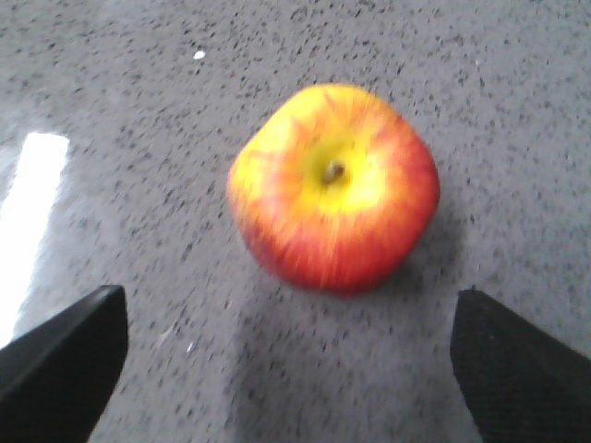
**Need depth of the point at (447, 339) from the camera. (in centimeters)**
The point at (447, 339) sits about 20.1cm away.

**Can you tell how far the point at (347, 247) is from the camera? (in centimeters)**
14.3cm.

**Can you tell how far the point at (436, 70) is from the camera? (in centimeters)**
About 23.3cm from the camera.

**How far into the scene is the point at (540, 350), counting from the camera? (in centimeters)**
Around 8.1cm.

